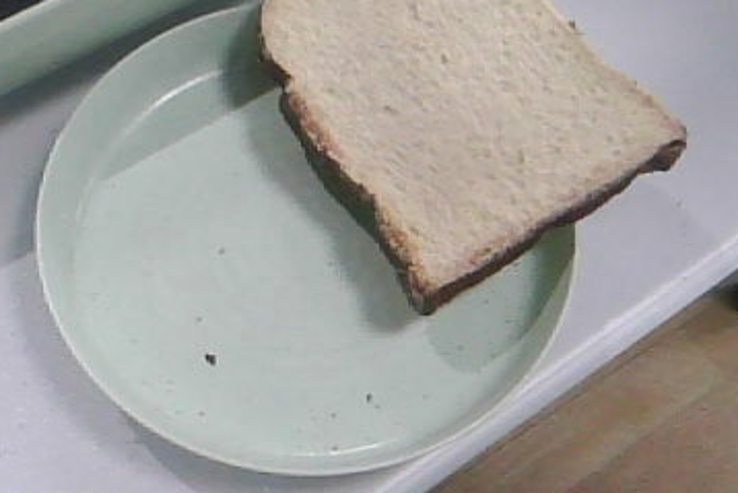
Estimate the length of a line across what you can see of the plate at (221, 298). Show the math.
Actual size ≈ 17.6 cm
Opposite edges: (68, 124), (483, 416)
Size in pixels = √((483 − 68)² + (416 − 124)²) = 507 px
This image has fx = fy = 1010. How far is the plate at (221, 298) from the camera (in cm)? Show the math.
Depth = focal length × actual size ÷ size in pixels = 1010 × 17.6 ÷ 507 = 35.1 cm
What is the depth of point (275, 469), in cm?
32.1
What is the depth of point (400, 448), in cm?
33.2
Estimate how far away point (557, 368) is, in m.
0.35
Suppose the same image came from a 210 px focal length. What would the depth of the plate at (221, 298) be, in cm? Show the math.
Depth = focal length × actual size ÷ size in pixels = 210 × 17.6 ÷ 507 = 7.3 cm
